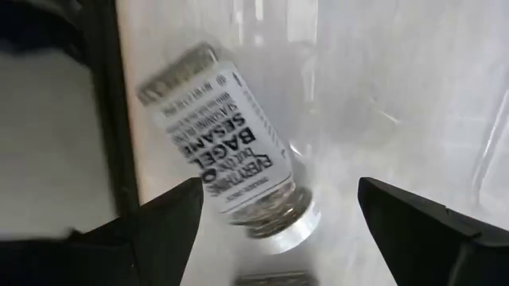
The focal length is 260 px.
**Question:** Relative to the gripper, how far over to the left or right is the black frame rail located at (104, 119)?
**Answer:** left 113 millimetres

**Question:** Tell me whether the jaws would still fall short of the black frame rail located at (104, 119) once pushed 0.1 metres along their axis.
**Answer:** no

